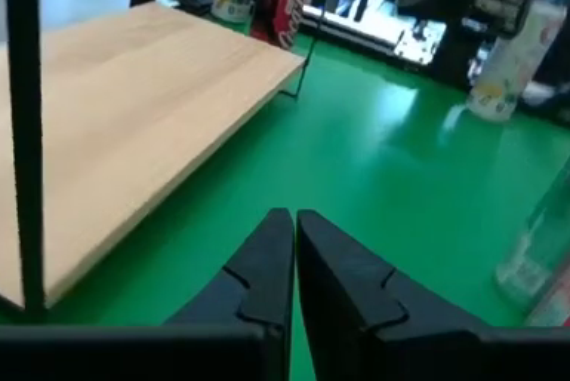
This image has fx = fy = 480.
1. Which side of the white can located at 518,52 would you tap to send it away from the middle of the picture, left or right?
left
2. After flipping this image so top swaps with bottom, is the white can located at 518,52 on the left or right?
right
